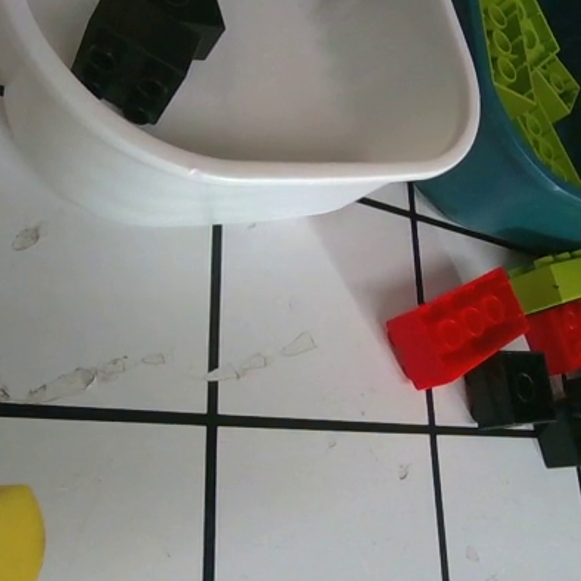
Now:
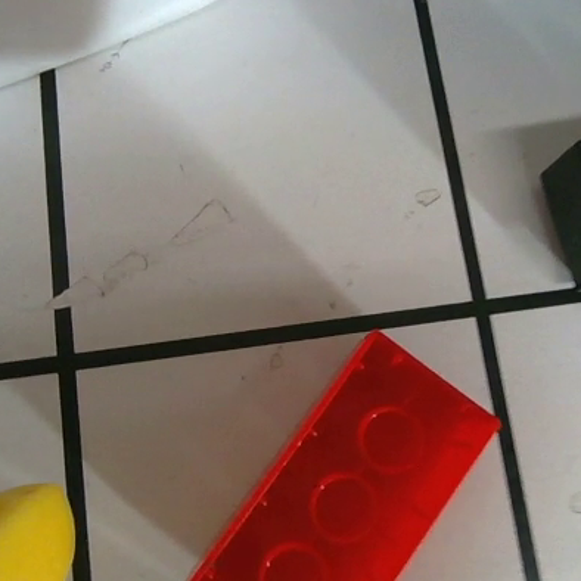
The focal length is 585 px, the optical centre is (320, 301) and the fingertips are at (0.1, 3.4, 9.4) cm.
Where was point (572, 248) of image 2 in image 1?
[481, 405]
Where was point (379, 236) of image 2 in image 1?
[388, 376]
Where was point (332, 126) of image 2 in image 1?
[370, 302]
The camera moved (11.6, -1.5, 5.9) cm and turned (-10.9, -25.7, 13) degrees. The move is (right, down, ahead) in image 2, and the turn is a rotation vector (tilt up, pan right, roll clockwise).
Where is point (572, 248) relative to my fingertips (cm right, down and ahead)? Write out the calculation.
In image 1: (481, 405)
Lens distortion: small
Without the rotation = (481, 405) rotated by (10.9, 25.7, -13) degrees = (837, 220)
Parallax in x = 837 − 572 = 265 px
Pixels from centre = 837 − 320 = 517 px
Depth = (focal length × move right − pixels from centre × move ahead) ÷ parallax = (585 × 11.6 − 517 × 5.9) ÷ 265 = (6786 − 3050.3) ÷ 265 = 3735.7 ÷ 265 = 14.1 cm
Right of the camera = (x − centre x) × depth ÷ focal length = (572 − 320) × 14.1 ÷ 585 = 6.1 cm
Down from the camera = (y − centre y) × depth ÷ focal length = (248 − 301) × 14.1 ÷ 585 = -1.3 cm
From the fingertips = (right, down, depth) − fingertips = (6.1, -1.3, 14.1) − (0.1, 3.4, 9.4) = (6.0, -4.7, 4.7) cm
Between the fingers? no
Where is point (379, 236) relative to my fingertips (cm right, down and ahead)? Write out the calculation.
In image 1: (388, 376)
Lens distortion: small
Without the rotation = (388, 376) rotated by (10.9, 25.7, -13) degrees = (693, 212)
Parallax in x = 693 − 379 = 314 px
Pixels from centre = 693 − 320 = 373 px
Depth = (focal length × move right − pixels from centre × move ahead) ÷ parallax = (585 × 11.6 − 373 × 5.9) ÷ 314 = (6786 − 2200.7) ÷ 314 = 4585.3 ÷ 314 = 14.6 cm
Right of the camera = (x − centre x) × depth ÷ focal length = (379 − 320) × 14.6 ÷ 585 = 1.5 cm
Down from the camera = (y − centre y) × depth ÷ focal length = (236 − 301) × 14.6 ÷ 585 = -1.6 cm
From the fingertips = (right, down, depth) − fingertips = (1.5, -1.6, 14.6) − (0.1, 3.4, 9.4) = (1.4, -5.0, 5.2) cm
Between the fingers? no
